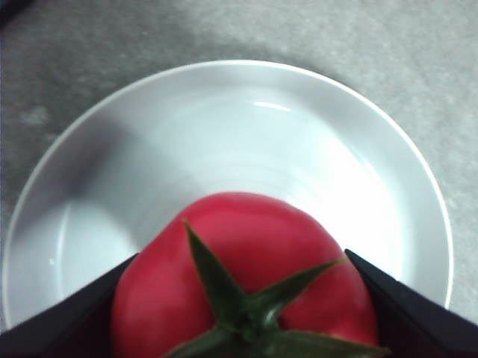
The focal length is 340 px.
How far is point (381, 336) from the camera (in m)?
0.09
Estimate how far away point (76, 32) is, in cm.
14.0
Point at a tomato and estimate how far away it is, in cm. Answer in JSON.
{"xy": [263, 239], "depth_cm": 7.6}
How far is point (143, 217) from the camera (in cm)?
15.0
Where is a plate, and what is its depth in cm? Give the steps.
Pixel: (278, 130)
Edge pixels: (20, 198), (434, 178)
Size in pixels = √((434 - 20)² + (198 - 178)²) = 414 px
Physical size ≈ 16.5 cm
Depth = focal length × physical size / size in pixels = 340 × 16.5 / 414 = 13.6 cm
